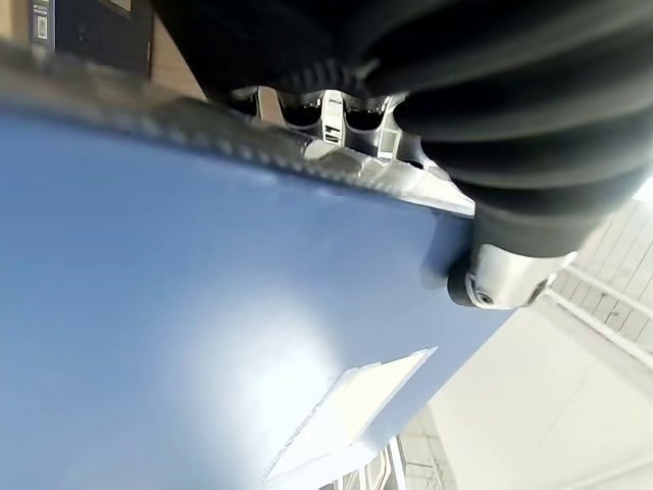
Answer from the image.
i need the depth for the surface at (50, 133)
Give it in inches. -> approximately 1.8 inches
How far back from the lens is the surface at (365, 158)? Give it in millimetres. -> approximately 98 millimetres
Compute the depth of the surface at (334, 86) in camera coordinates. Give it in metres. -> approximately 0.074 metres
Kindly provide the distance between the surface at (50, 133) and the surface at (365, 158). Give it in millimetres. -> approximately 74 millimetres
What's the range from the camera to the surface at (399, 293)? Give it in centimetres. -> approximately 11.4 centimetres
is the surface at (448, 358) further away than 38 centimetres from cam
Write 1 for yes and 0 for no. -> 0
